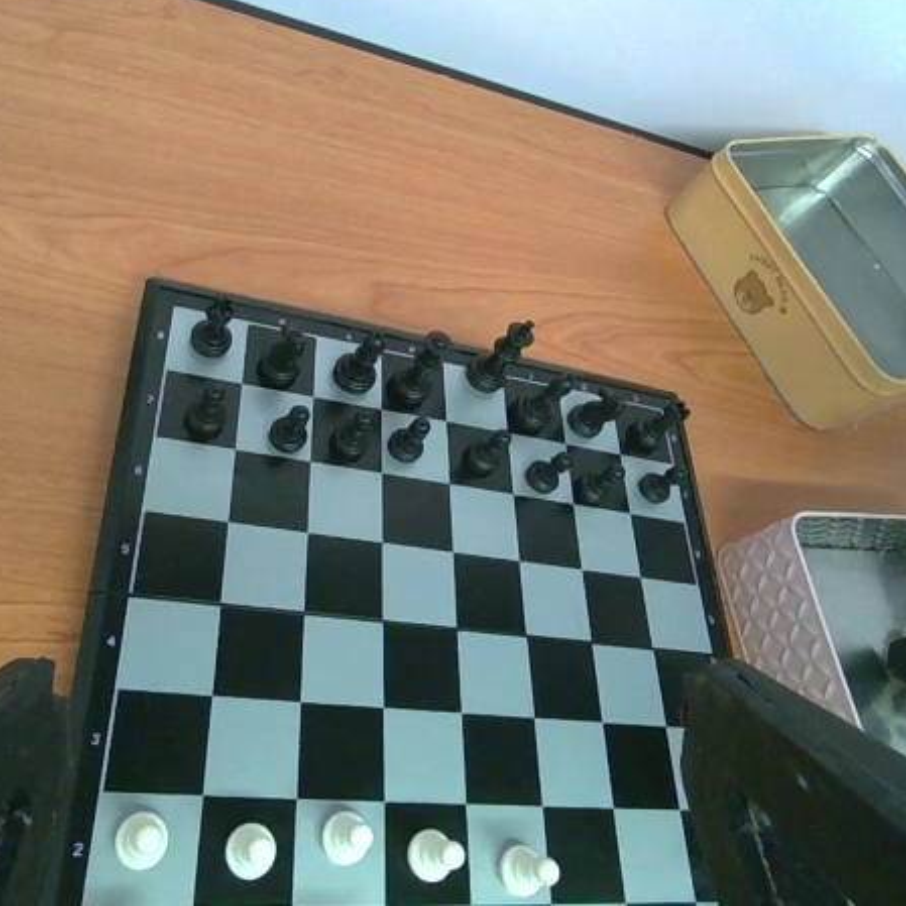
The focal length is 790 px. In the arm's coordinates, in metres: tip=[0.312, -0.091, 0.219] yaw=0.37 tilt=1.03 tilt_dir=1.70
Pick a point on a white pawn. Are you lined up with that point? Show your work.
White pawn: pixel (434, 854)
Spot straight below the gripper: (167, 828)
Offset right in the image ≈ 0.089 m
Offset up in the image ≈ -0.006 m
Image right, in the arm's axes = (cos(yaw), sin(yaw)) = (cos(0.37), sin(0.37)) = (0.932, 0.362)
Image up, in the arm's axes = (-sin(yaw), cos(yaw)) = (-0.362, 0.932)
Move = offset right × image right + offset up × image up = 0.089 × (0.932, 0.362) + (-0.006) × (-0.362, 0.932) = (0.085, 0.027) m
New position = tip + move = (0.312, -0.091) + (0.085, 0.027) = (0.397, -0.064) m
Distance to move = √(0.085² + 0.027²) = 0.089 m
Lined up (within 0.02 m)? 0.089 ≥ 0.02, so no
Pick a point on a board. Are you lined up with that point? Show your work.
Board: pixel (420, 644)
Spot straight below the gripper: (167, 828)
Offset right in the image ≈ 0.088 m
Offset up in the image ≈ 0.067 m
Image right, in the arm's axes = (cos(yaw), sin(yaw)) = (cos(0.37), sin(0.37)) = (0.932, 0.362)
Image up, in the arm's axes = (-sin(yaw), cos(yaw)) = (-0.362, 0.932)
Move = offset right × image right + offset up × image up = 0.088 × (0.932, 0.362) + 0.067 × (-0.362, 0.932) = (0.058, 0.094) m
New position = tip + move = (0.312, -0.091) + (0.058, 0.094) = (0.370, 0.003) m
Distance to move = √(0.058² + 0.094²) = 0.110 m
Lined up (within 0.02 m)? 0.110 ≥ 0.02, so no
